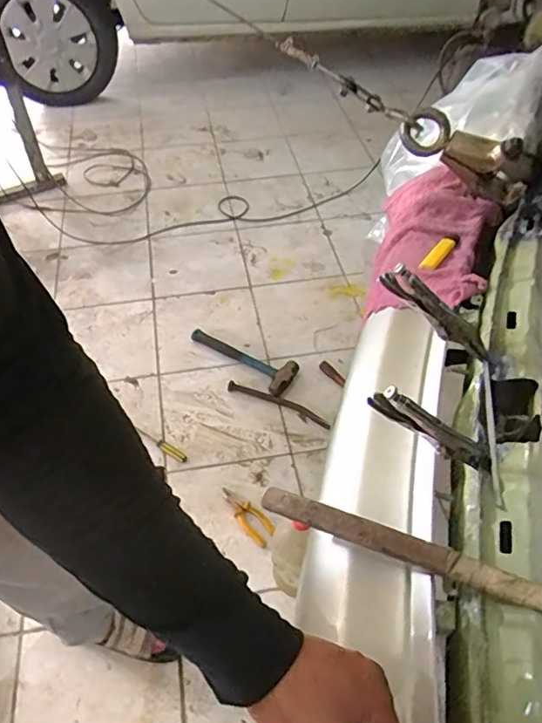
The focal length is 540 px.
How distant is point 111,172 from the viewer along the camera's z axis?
7.109ft

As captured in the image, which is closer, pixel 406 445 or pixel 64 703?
pixel 406 445

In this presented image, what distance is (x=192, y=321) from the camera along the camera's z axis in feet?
5.24

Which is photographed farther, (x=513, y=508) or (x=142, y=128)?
(x=142, y=128)

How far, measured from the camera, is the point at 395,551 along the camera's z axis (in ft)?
1.53

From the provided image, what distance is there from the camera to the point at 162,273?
1.76 metres

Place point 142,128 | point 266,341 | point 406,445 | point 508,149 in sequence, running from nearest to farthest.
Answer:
point 406,445
point 508,149
point 266,341
point 142,128

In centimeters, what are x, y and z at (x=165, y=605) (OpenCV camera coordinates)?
(-6.4, 14.9, 32.4)

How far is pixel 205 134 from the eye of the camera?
240.2 centimetres

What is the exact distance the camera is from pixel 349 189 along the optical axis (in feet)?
6.73

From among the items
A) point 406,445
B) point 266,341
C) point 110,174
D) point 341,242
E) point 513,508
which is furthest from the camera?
point 110,174

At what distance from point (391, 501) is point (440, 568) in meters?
0.15

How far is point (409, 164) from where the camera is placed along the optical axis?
3.057 feet

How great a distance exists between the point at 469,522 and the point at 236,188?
1.81 m

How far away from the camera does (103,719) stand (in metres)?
0.96

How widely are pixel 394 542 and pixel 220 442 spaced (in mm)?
904

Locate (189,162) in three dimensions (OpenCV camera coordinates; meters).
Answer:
(-0.344, -0.834, 2.241)

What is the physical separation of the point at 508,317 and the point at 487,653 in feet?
1.27

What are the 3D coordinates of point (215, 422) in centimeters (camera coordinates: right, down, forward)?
(-14.5, 15.8, 138.5)

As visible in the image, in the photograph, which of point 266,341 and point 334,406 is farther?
point 266,341

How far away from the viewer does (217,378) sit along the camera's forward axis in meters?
1.47

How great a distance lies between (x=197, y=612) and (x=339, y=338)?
1.29 metres
